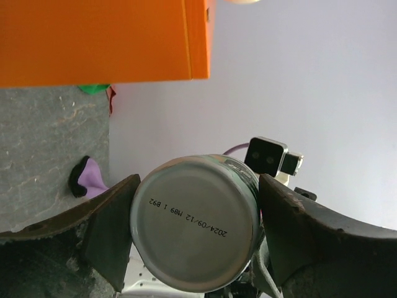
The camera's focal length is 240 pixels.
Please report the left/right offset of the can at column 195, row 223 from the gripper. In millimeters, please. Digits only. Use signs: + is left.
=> 1
